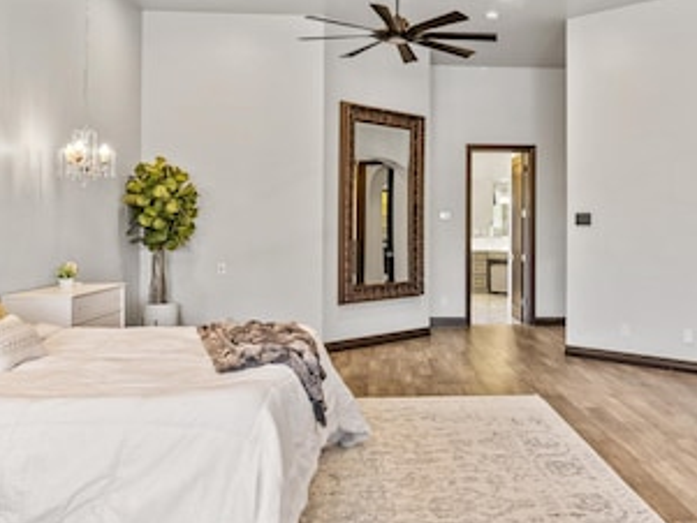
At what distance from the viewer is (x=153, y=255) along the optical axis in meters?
6.50

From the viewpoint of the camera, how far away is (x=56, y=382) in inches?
107

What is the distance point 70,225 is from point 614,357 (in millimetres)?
4696

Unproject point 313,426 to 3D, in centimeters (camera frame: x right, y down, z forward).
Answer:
(-14, 72, 318)

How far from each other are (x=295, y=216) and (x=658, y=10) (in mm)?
3802

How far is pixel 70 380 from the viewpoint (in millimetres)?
2770

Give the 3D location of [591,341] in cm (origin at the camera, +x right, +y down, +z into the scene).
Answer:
(232, 76, 655)

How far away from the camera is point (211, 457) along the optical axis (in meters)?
2.29

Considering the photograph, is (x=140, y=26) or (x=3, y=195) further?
(x=140, y=26)

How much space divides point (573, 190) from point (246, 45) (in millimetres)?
3398

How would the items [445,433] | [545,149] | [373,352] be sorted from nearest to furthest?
1. [445,433]
2. [373,352]
3. [545,149]

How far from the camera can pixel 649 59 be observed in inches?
237

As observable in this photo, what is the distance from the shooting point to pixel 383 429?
439 centimetres

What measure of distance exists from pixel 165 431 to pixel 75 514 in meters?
0.37

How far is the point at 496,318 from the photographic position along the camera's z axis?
9.48 m

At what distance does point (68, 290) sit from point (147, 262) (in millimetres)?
2144

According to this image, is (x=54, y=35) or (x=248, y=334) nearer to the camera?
(x=248, y=334)

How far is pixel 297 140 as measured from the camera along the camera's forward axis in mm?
6796

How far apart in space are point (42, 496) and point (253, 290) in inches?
178

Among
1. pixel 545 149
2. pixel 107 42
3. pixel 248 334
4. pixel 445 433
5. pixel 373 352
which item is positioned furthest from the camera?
pixel 545 149

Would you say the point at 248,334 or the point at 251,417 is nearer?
the point at 251,417

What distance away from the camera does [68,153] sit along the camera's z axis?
4.91 m

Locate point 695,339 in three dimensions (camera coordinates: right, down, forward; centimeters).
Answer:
(301, 67, 585)
